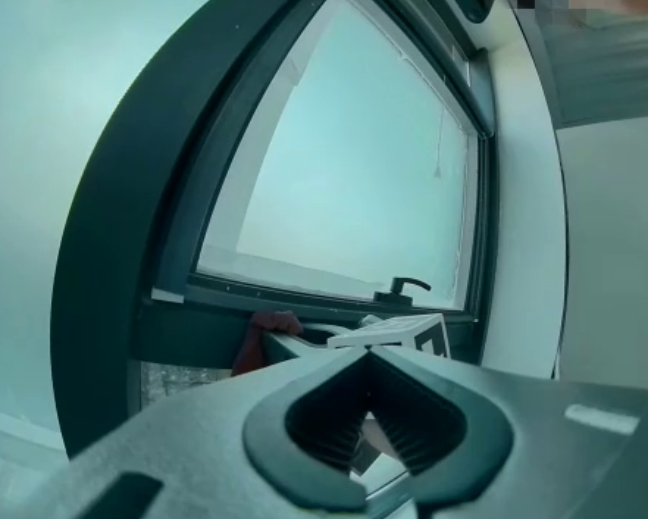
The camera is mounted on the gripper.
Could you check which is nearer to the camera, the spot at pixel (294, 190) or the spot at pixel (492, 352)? spot at pixel (294, 190)
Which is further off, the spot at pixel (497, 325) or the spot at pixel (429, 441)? spot at pixel (497, 325)
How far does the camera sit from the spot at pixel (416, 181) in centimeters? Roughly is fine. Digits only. 54
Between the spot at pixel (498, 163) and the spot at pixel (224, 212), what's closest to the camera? spot at pixel (224, 212)
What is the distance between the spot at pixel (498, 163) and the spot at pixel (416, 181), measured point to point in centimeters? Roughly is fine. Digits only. 51
